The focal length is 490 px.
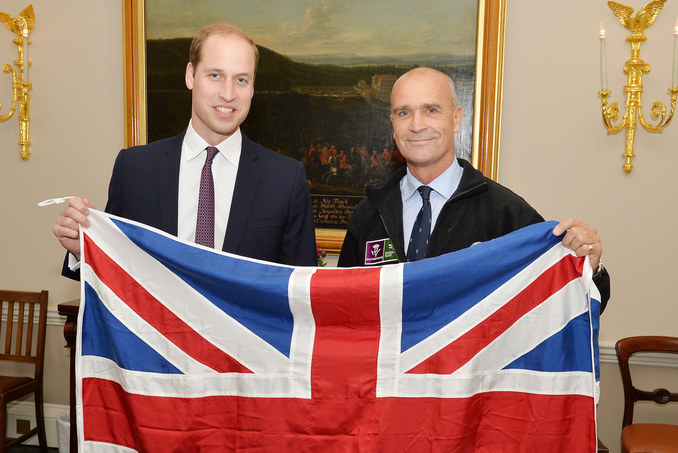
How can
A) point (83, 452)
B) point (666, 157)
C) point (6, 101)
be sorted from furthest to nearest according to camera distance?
point (6, 101) → point (666, 157) → point (83, 452)

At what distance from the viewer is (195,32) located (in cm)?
311

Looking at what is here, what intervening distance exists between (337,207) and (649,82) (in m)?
1.86

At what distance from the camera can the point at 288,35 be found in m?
3.01

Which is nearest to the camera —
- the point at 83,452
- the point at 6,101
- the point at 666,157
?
the point at 83,452

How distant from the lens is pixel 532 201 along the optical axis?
2.88 m

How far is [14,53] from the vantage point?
10.9 feet

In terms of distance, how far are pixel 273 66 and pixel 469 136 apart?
4.15 ft

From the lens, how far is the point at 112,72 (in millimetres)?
3246

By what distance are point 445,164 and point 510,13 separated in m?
1.63

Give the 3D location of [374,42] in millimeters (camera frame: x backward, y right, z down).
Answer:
(-2924, 208, -1086)

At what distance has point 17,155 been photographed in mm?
3379

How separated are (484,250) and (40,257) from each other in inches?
126

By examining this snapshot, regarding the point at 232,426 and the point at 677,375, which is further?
the point at 677,375

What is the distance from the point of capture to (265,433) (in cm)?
137

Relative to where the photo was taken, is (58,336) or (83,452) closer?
(83,452)

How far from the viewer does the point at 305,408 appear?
1360 mm

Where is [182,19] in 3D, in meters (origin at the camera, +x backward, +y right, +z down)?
(-3.11, -0.98, -1.30)

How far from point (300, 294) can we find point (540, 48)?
7.34 feet

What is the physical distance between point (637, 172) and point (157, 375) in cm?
265

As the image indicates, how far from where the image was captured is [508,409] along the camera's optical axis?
136cm

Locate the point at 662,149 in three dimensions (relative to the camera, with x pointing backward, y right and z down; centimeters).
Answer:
(-271, 177, -42)

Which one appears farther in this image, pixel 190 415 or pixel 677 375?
pixel 677 375
